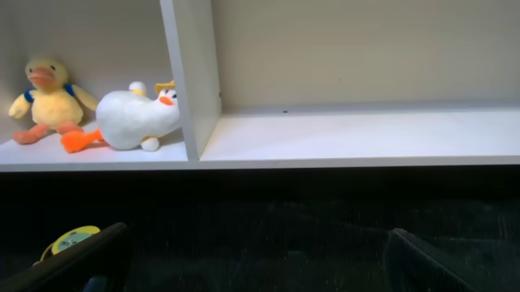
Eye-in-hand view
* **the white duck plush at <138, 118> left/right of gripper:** left
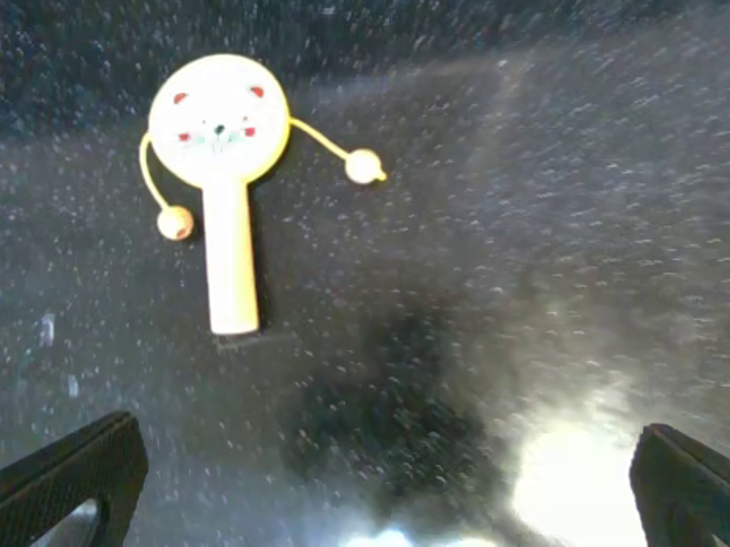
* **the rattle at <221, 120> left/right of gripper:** left
